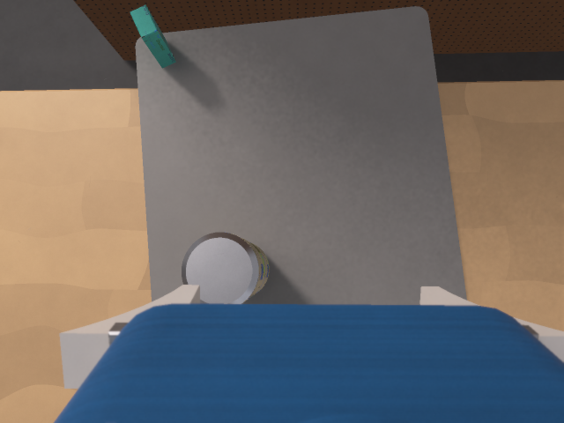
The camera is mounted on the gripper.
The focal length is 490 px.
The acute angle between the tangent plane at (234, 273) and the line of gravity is 90 deg.
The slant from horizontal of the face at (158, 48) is 90 deg.
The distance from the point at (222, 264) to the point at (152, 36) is 224 mm.
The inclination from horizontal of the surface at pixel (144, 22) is 0 deg.
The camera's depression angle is 83 deg.
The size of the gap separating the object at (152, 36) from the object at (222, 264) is 188 mm.
